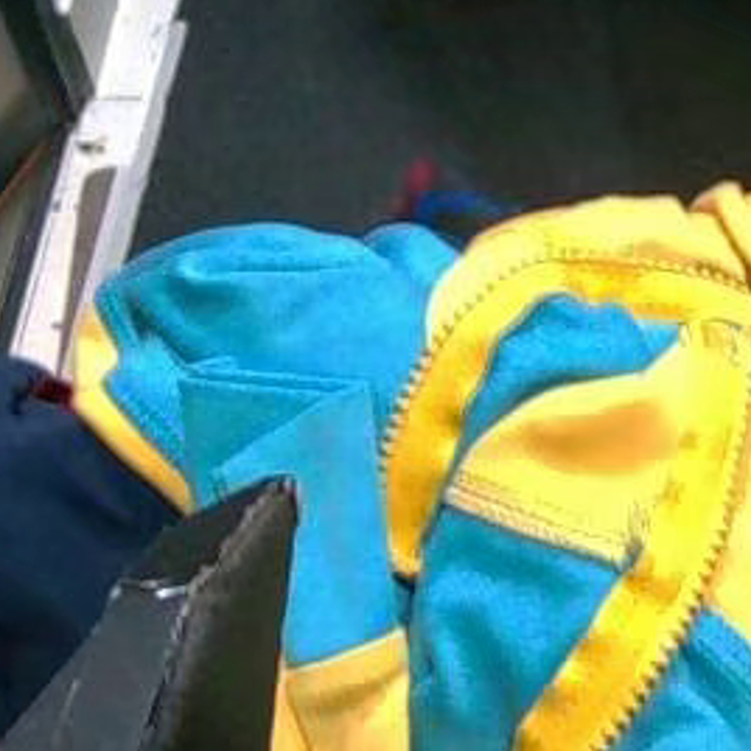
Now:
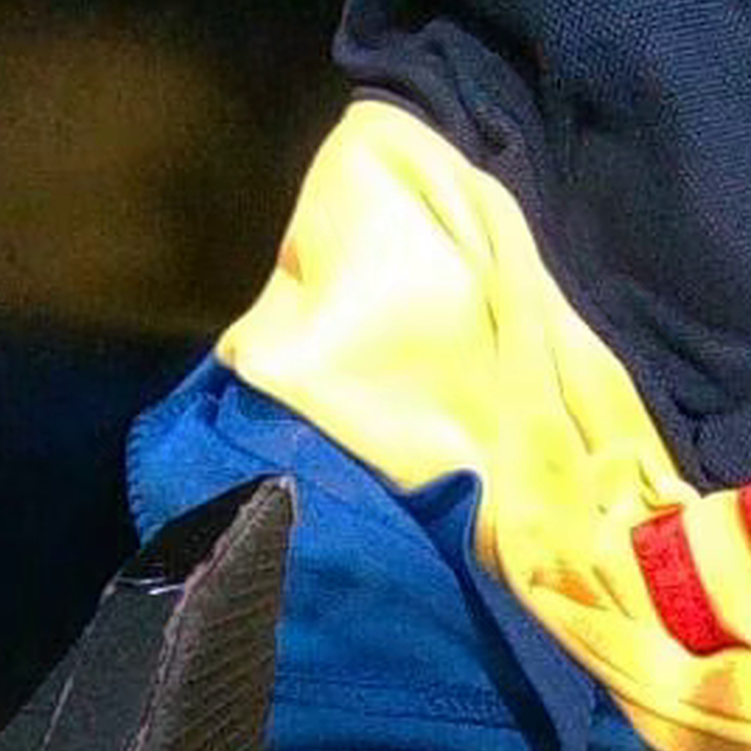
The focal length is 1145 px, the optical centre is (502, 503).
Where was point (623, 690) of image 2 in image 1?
out of view
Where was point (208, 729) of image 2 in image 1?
on the gripper
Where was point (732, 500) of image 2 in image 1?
out of view
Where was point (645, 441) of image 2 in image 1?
out of view
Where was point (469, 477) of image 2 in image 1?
out of view
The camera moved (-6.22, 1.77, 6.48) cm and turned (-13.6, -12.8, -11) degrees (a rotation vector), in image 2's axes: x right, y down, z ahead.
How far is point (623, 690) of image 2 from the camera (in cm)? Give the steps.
Same point in image 1: out of view, so can't triangulate
Depth ~ 21.3 cm
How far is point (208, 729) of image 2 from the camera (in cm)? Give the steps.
Same point in image 1: it moves with the camera, so can't triangulate
Depth ~ 8.4 cm
